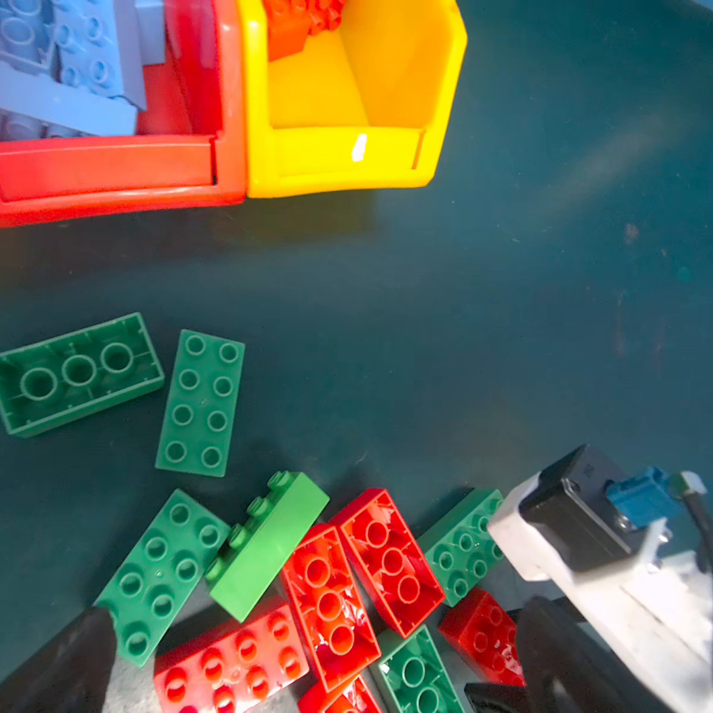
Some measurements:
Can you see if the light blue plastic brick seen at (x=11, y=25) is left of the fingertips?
Yes.
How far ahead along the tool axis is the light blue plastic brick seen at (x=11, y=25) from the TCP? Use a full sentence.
In the pointing direction, the distance still to close between the jaws and the light blue plastic brick seen at (x=11, y=25) is 0.167 metres.
